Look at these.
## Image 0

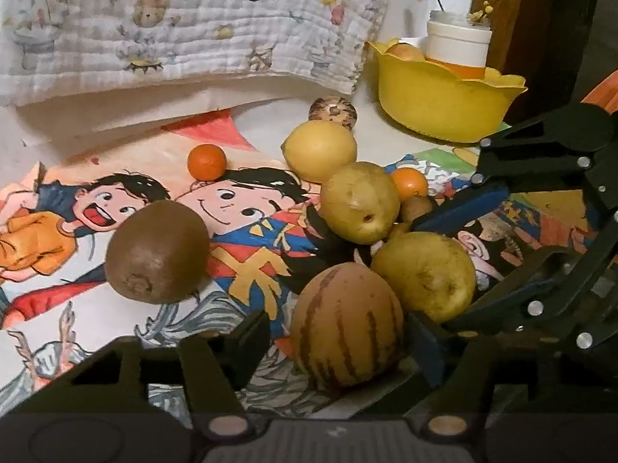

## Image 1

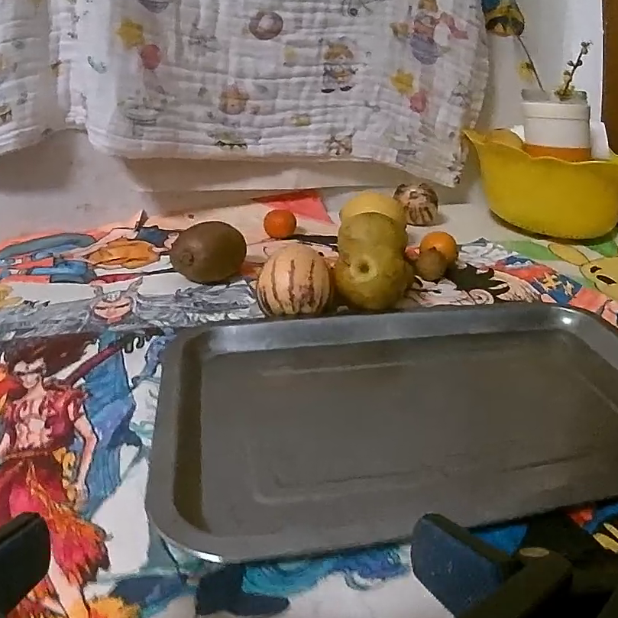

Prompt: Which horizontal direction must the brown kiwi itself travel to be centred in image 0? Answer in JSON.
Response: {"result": "right"}

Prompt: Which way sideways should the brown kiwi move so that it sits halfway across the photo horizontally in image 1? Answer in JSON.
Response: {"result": "right"}

